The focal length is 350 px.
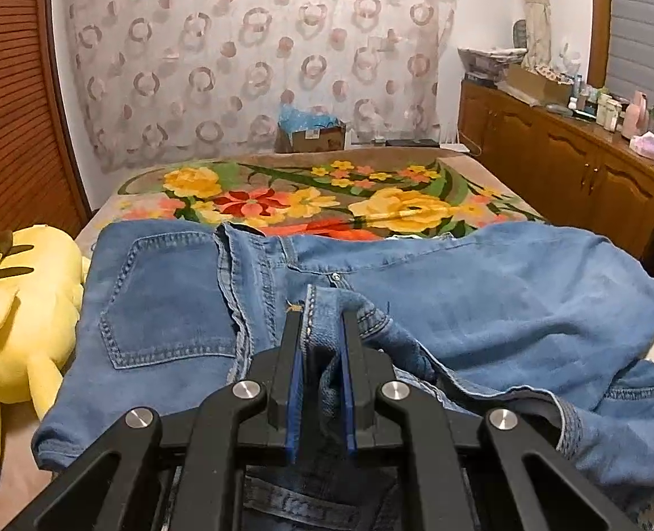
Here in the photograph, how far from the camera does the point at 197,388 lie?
0.200 metres

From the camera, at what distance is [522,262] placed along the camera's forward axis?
0.345 meters

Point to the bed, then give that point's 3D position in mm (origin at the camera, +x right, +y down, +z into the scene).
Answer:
(274, 197), at (-159, -204, 1044)

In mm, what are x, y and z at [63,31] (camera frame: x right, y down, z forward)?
(-1446, -1236, 1175)

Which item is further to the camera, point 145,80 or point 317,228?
point 145,80

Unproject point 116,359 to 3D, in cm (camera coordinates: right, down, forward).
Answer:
(-15.3, 7.2, 21.9)

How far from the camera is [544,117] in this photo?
4.338 feet

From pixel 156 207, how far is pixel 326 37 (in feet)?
4.438

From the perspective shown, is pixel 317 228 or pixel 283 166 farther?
pixel 283 166

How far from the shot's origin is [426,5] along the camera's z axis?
154.2 centimetres

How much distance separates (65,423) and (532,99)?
6.393 ft

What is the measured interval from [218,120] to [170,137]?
300 mm

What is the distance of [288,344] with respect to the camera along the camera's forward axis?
0.100 m

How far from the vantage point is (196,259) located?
0.974 feet

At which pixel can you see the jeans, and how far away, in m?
(444, 294), 0.306 m

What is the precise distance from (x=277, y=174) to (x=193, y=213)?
0.353 metres

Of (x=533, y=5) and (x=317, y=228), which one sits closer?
(x=317, y=228)

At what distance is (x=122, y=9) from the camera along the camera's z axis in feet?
4.064

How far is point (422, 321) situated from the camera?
0.939 feet
